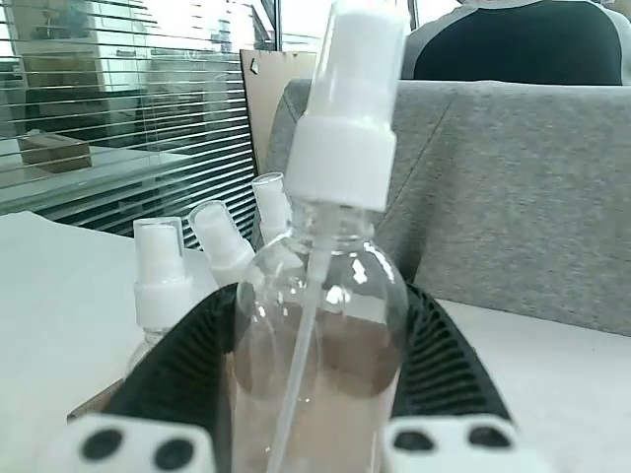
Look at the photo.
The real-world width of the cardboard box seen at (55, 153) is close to 2.9 in.
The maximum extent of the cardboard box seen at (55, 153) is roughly 4.7 in.
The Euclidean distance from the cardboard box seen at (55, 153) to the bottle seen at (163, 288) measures 32.4 in.
